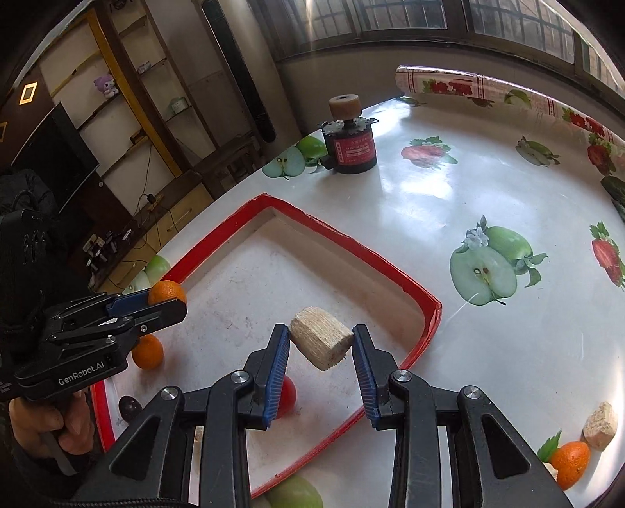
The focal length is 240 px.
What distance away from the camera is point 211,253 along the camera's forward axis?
23.1 cm

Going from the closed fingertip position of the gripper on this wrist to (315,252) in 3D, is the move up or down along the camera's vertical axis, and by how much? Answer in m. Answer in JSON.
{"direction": "up", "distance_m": 0.051}

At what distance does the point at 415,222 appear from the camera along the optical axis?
0.667 ft

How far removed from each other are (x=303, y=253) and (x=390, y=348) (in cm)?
11.0

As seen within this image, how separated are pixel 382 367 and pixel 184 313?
0.15 m

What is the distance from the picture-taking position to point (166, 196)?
150.8 centimetres

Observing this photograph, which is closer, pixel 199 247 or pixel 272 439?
pixel 272 439

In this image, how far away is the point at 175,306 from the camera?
15.1 centimetres

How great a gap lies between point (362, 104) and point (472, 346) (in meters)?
1.65

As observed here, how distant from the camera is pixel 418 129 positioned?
0.30m

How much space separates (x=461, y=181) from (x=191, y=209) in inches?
66.45

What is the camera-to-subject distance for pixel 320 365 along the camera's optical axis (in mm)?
113

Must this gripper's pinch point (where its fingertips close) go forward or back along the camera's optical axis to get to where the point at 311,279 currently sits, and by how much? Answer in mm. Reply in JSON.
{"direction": "forward", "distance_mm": 65}

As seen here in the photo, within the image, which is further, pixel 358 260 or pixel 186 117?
pixel 186 117

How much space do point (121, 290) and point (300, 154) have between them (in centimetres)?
177.2

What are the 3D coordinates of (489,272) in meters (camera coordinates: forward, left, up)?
(0.154, -0.134, -0.003)

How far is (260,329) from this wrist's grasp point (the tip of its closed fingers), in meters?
0.07

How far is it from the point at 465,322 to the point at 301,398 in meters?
0.12

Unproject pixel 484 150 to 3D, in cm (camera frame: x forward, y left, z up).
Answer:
(24.0, -22.6, 16.1)

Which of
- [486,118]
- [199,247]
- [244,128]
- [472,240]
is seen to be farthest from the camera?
[244,128]

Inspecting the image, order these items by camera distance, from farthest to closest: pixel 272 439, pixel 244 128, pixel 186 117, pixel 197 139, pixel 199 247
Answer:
1. pixel 244 128
2. pixel 197 139
3. pixel 186 117
4. pixel 199 247
5. pixel 272 439

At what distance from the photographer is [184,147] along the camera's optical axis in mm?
1508

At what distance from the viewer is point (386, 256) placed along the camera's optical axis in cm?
19.1

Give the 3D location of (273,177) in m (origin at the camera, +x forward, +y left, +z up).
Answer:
(0.288, 0.058, 0.117)

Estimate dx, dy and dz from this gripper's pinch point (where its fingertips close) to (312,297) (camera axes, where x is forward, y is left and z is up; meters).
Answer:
(0.055, 0.006, 0.014)

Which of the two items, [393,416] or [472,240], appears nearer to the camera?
[393,416]

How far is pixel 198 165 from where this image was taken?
4.349 feet
